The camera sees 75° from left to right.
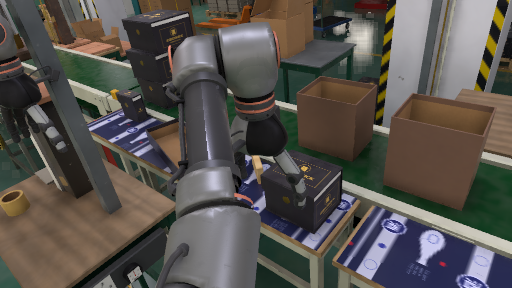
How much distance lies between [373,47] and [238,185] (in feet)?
15.79

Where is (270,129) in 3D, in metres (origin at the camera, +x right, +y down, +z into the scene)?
(0.021, -0.021, 0.475)

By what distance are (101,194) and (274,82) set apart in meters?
0.69

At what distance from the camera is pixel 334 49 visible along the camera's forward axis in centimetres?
201.8

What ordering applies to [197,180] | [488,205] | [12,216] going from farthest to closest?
[12,216] → [488,205] → [197,180]

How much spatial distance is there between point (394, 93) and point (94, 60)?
2.18 meters

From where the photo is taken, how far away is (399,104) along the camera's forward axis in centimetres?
246.0

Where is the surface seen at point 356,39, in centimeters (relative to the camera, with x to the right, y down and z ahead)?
(152.5, -158.6, 504.7)

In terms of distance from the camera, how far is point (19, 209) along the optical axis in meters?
1.00

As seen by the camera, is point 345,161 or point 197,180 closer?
point 197,180

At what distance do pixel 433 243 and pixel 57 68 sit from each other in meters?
0.94

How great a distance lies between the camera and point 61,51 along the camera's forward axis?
2.70 meters

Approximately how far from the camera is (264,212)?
2.971 ft

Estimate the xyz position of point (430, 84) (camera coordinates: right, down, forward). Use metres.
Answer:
(1.181, -0.403, 2.251)

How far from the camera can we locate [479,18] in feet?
6.26

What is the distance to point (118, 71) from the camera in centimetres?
209.6

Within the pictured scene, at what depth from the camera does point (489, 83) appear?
216.6 centimetres

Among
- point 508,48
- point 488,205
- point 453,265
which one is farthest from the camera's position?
point 508,48

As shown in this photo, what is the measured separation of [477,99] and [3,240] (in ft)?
5.51

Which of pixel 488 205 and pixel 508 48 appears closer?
pixel 488 205

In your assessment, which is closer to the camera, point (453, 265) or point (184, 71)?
point (184, 71)

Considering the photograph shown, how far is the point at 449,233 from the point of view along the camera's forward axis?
77.9 cm

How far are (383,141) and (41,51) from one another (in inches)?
39.68
